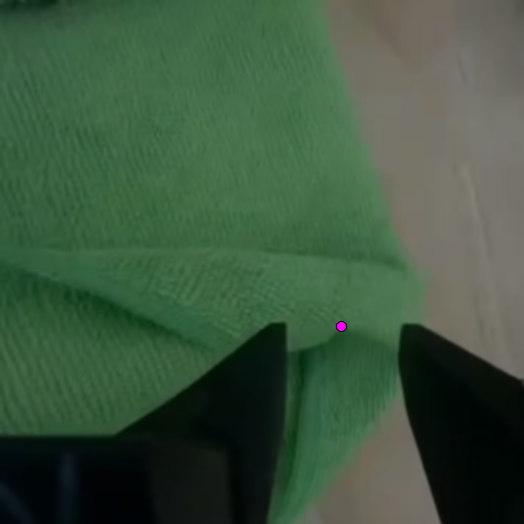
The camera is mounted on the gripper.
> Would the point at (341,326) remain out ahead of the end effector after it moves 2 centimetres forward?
yes
